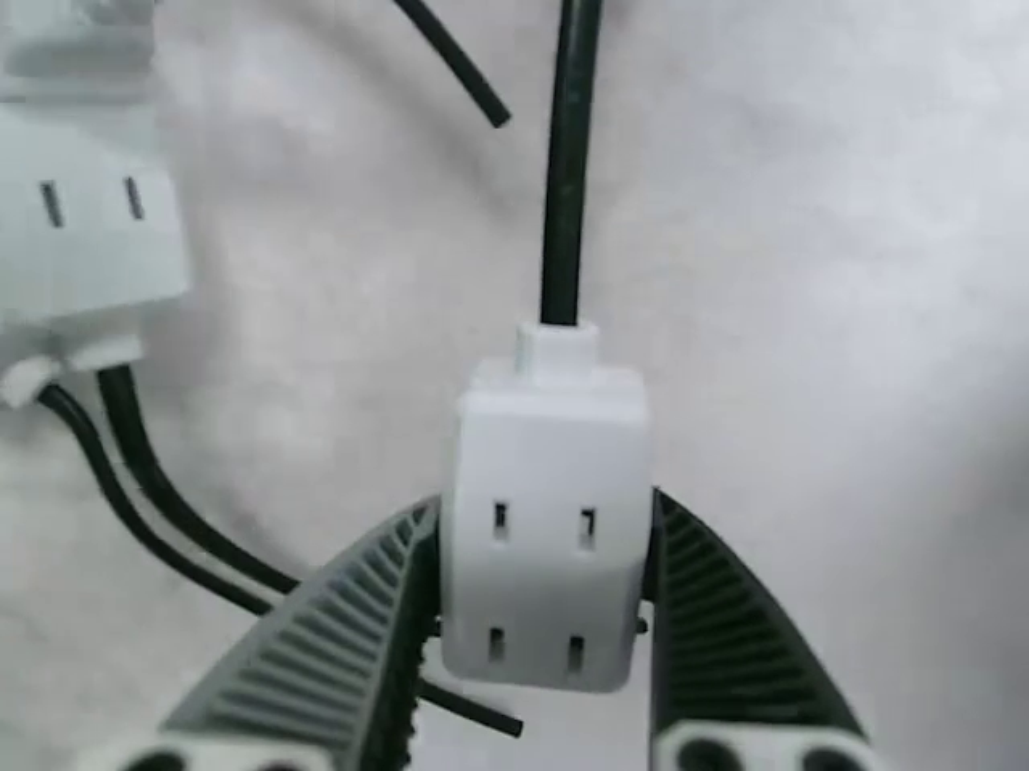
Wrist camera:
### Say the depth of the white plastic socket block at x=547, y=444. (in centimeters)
10.9 cm

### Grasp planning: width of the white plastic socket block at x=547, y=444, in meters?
0.031 m

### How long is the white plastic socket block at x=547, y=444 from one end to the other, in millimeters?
56 mm

